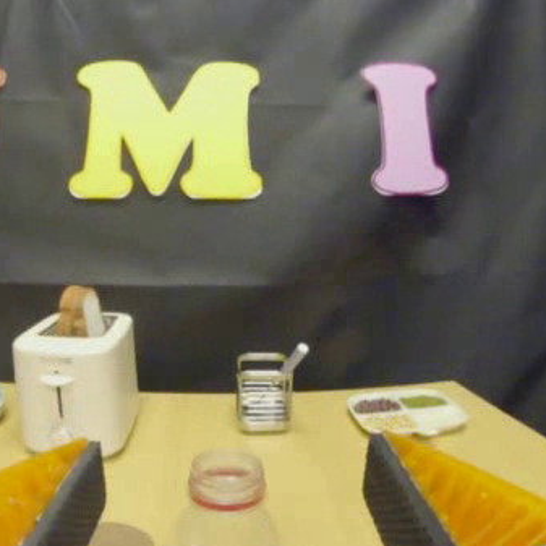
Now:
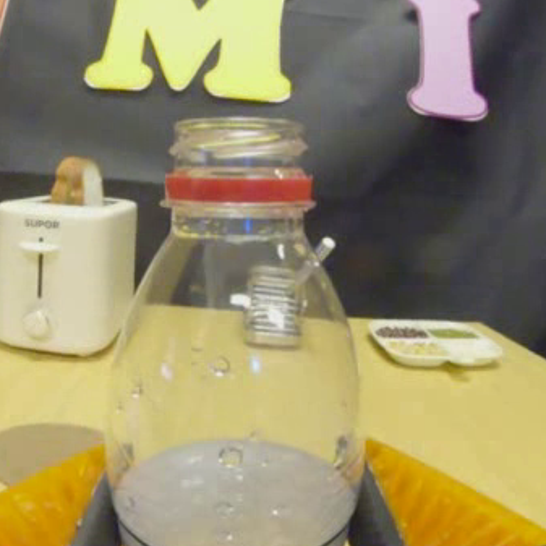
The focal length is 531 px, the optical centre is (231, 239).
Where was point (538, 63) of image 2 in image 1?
[496, 124]
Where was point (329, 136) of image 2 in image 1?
[301, 227]
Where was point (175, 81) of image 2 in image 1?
[154, 186]
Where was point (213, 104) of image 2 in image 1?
[191, 206]
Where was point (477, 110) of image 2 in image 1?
[438, 184]
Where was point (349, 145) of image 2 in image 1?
[320, 232]
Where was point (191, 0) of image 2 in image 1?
[161, 102]
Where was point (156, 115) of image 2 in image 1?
[139, 221]
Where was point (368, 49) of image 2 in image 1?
[332, 135]
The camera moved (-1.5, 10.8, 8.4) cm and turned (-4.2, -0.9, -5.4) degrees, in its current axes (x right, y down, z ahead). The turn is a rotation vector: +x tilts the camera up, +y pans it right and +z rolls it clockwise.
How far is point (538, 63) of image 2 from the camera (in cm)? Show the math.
In image 1: (496, 124)
Lens distortion: too large to triangulate
Estimated depth: about 86.8 cm
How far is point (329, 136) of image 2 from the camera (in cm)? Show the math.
In image 1: (301, 227)
Lens distortion: too large to triangulate
Estimated depth: about 84.2 cm
